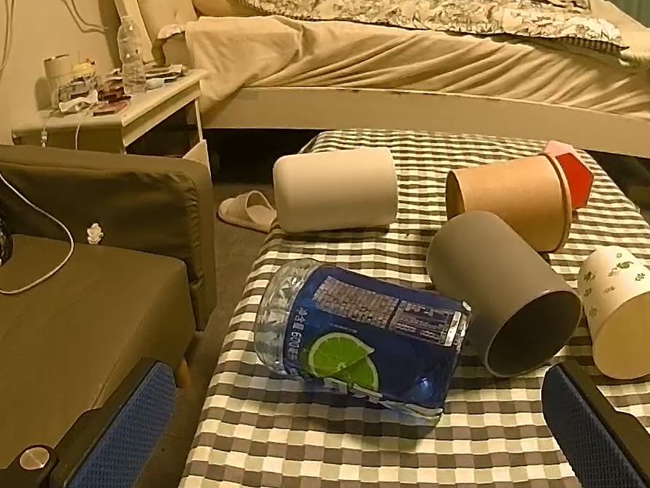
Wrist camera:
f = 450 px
how long the white cup seen at [338, 188] in real life
Measure in centimetres. Answer in JSON. -> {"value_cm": 10.2}
How much is the width of the white cup seen at [338, 188]? Measure in centimetres. Answer in JSON. -> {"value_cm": 6.7}
Which is farther away in this picture, the bed seen at [431, 58] or the brown paper cup seen at [511, 196]? Answer in JSON. -> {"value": "bed"}
Taking depth into account, what's the distance between the lime label seen at [362, 342] and the bed seen at [431, 58]? Measure in centimetres. Answer in JSON. -> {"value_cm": 120.7}
Measure the straight-line distance from the grey cup seen at [501, 302] to the grey sofa seen at [9, 320]. Measure in centimetres. Answer in JSON. -> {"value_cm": 70.7}
Which of the grey cup seen at [501, 302] and the nightstand seen at [101, 131] is the camera farther from? Answer in JSON. -> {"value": "nightstand"}
